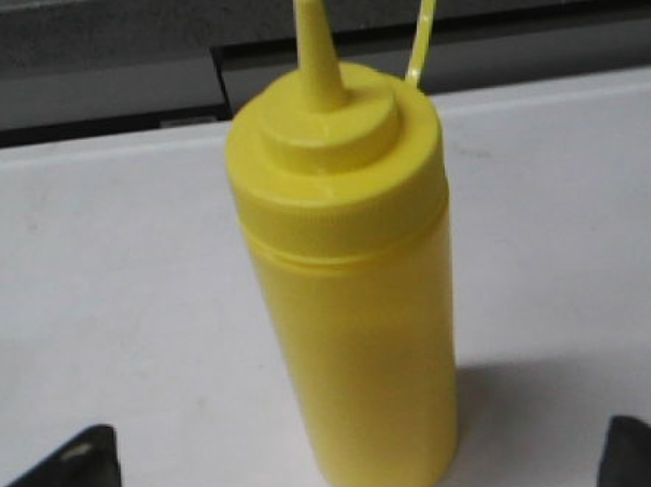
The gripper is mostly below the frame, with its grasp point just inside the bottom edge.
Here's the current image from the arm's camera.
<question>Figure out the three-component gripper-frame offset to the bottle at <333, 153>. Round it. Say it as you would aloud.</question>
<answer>left by one centimetre, up by four centimetres, forward by eight centimetres</answer>
